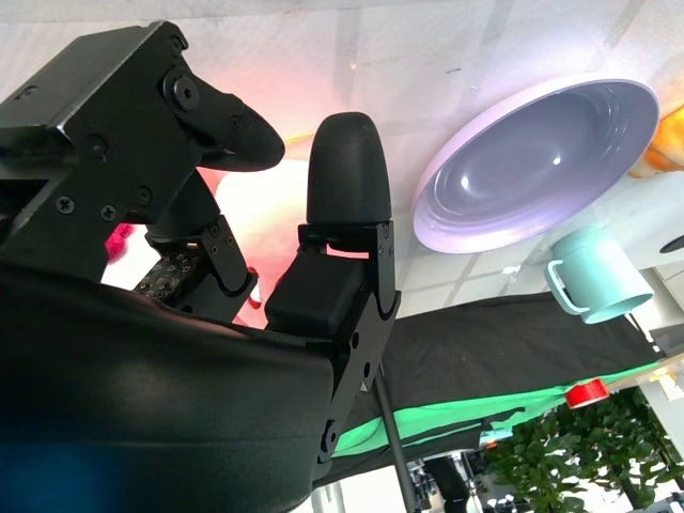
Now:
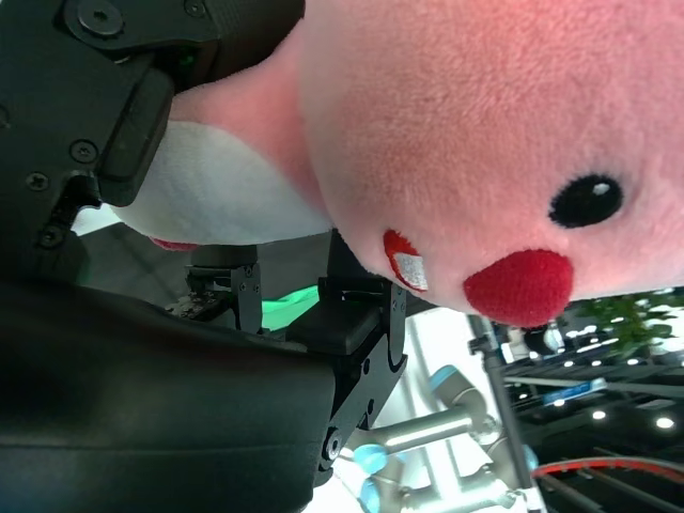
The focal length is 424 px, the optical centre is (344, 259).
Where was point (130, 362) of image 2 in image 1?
on the gripper
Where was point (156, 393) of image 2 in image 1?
on the gripper
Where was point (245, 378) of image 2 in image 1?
on the gripper
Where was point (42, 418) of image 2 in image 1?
on the gripper
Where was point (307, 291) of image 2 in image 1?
hidden
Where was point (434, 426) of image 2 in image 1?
out of view
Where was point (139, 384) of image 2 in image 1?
on the gripper
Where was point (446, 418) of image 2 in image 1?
out of view
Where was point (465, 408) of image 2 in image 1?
out of view
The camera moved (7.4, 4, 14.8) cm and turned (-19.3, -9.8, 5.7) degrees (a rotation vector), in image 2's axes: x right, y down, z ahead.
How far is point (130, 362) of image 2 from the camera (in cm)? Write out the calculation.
Match in image 1: it moves with the camera, so can't triangulate
Depth by eye ~ 5.7 cm
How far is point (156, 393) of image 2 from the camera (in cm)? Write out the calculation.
Match in image 1: it moves with the camera, so can't triangulate
Depth by eye ~ 5.7 cm
